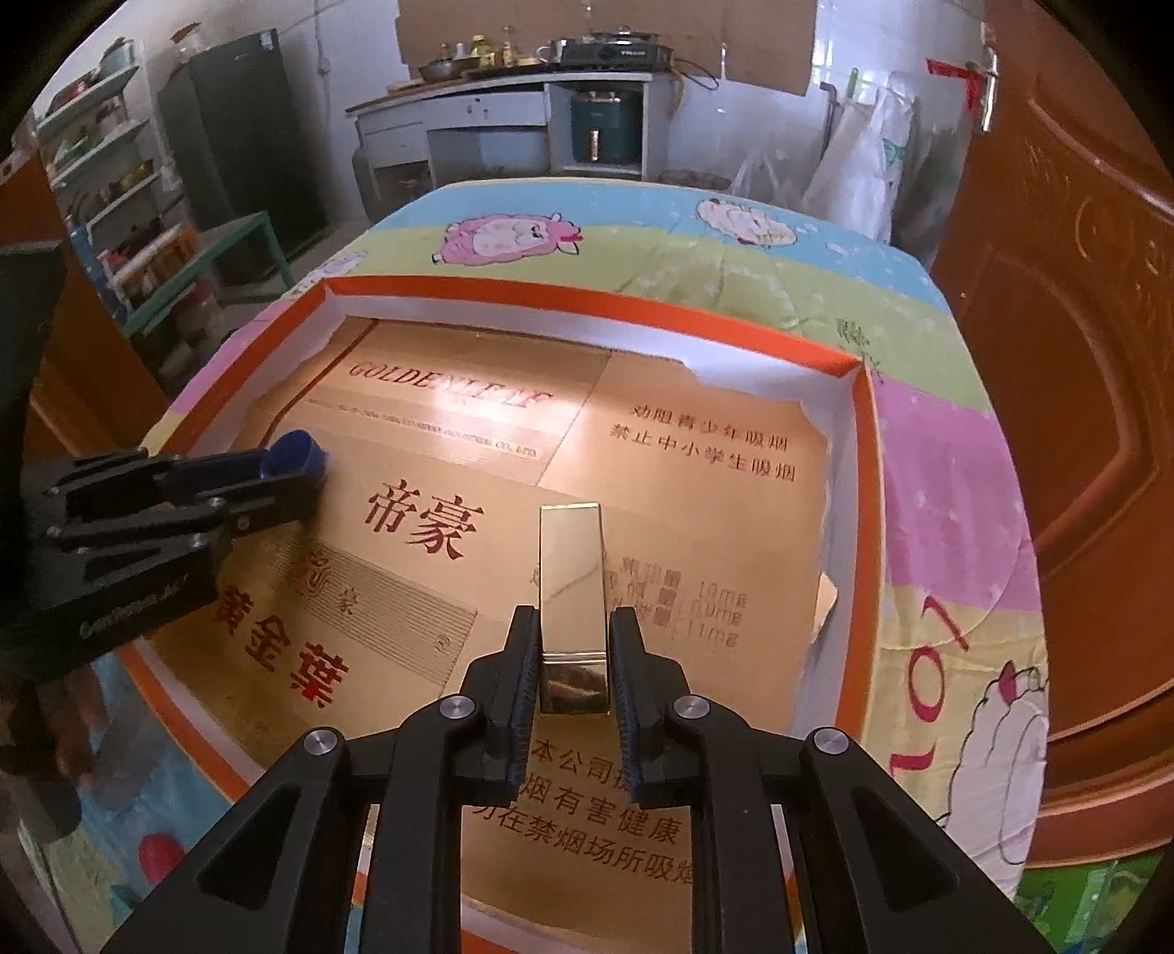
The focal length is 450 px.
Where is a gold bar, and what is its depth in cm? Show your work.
Pixel: (572, 684)
Endpoints: (539, 608), (605, 608)
Size in pixels = 605 - 539 = 66 px
Real size: about 1.7 cm
Distance from the camera = focal length * real size / size in pixels = 450 * 1.7 / 66 = 11.6 cm
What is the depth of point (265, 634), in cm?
13.5
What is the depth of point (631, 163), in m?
1.233
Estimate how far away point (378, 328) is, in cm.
23.4
